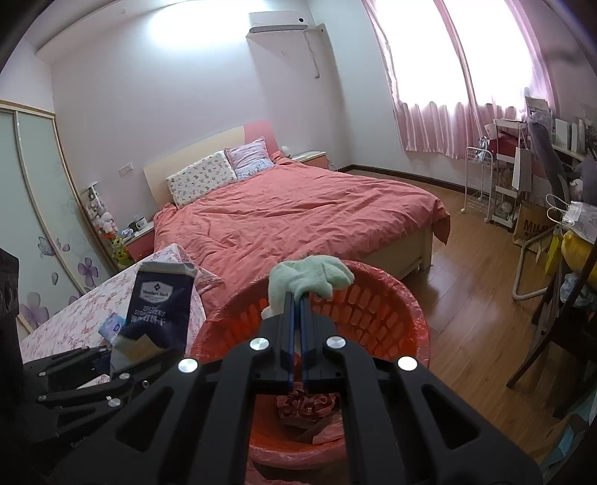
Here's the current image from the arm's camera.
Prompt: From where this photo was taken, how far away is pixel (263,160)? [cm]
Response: approx. 229.4 cm

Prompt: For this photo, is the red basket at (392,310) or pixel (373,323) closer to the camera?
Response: the red basket at (392,310)

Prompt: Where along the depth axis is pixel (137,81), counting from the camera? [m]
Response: approx. 1.542 m

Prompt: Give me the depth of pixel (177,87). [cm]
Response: approx. 181.0 cm

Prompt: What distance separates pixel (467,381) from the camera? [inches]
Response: approx. 23.5 in

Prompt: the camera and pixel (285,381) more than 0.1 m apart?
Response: no

